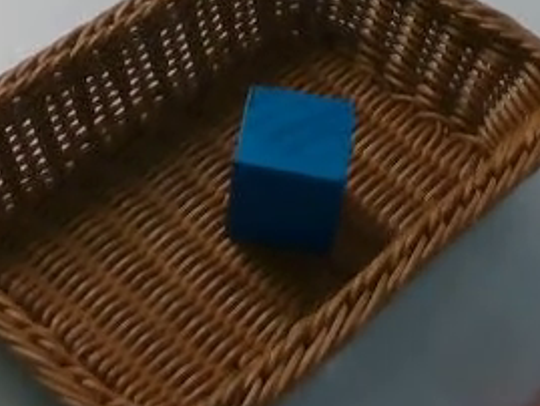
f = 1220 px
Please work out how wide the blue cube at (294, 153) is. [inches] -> 1.9 in.
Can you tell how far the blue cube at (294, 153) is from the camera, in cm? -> 53.1 cm.
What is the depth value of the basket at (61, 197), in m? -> 0.580 m.
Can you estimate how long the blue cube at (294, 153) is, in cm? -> 7.2 cm.
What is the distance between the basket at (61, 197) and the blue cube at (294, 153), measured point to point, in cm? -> 12.0 cm.
